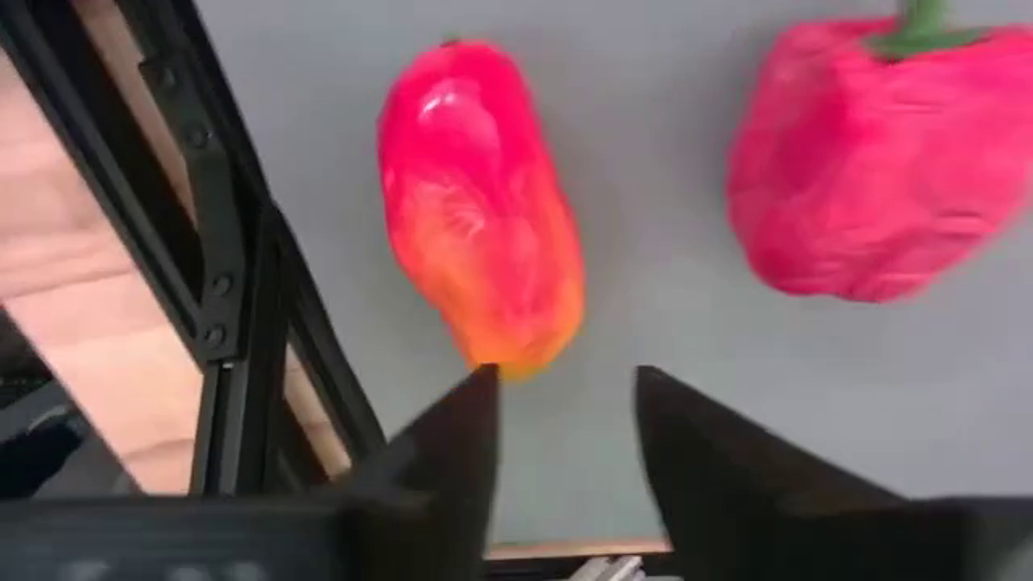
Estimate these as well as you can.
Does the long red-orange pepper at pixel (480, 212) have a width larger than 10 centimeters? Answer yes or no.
no
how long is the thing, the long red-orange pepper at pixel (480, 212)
It measures roughly 10.2 centimeters.
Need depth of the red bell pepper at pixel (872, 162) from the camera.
That's 11.8 centimeters.
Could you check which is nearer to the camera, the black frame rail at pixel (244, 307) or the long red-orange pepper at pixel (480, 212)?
Looks like the long red-orange pepper.
